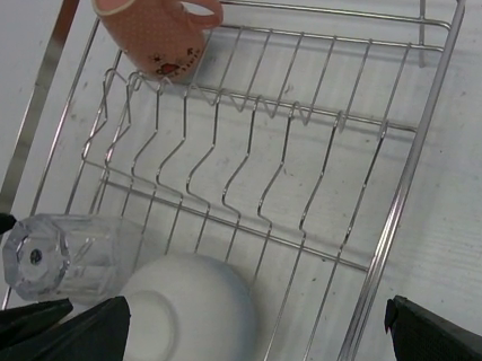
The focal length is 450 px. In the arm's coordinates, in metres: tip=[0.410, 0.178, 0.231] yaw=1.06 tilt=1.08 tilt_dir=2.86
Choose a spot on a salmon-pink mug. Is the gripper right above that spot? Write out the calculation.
Salmon-pink mug: at (141, 10)
Spot straight below the gripper: (370, 298)
Error right in the picture ~ -0.142 m
Error up in the picture ~ 0.216 m
Picture right, in the arm's axes = (cos(yaw), sin(yaw)) = (cos(1.06), sin(1.06)) = (0.489, 0.872)
Picture up, in the arm's axes = (-sin(yaw), cos(yaw)) = (-0.872, 0.489)
Move = error right * picture right + error up * picture up = -0.142 * (0.489, 0.872) + 0.216 * (-0.872, 0.489) = (-0.258, -0.018) m
Target = tip + move = (0.410, 0.178) + (-0.258, -0.018) = (0.152, 0.160) m
Distance to move = sqrt((-0.258)**2 + (-0.018)**2) = 0.259 m
Lined up (within 0.02 m)? 0.259 >= 0.02, so no
